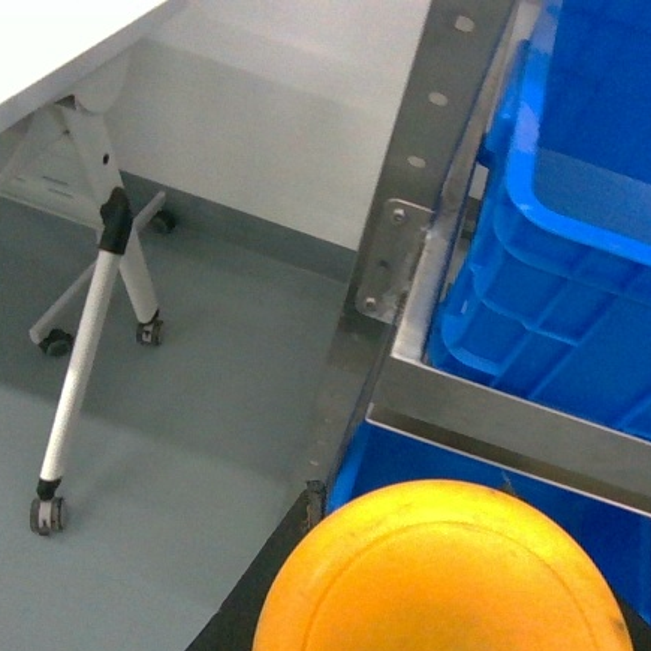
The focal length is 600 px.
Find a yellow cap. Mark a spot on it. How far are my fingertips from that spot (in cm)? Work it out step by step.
Where the fingertips would meet: at (406, 512), depth ≈ 10.1 cm
Yellow cap: at (437, 599), depth ≈ 6.5 cm
Forward = object depth - fingertip depth = 6.5 - 10.1 = -3.6 cm
Right of the fingertips ≈ 0.0 cm
Down from the fingertips ≈ 0.1 cm
Straight-line distance = sqrt(forward^2 + right^2 + down^2) = sqrt((-3.6)^2 + 0.0^2 + 0.1^2) = 3.6 cm
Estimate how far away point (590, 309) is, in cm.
33.2
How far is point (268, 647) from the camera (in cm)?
6.4
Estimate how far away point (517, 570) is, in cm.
6.5
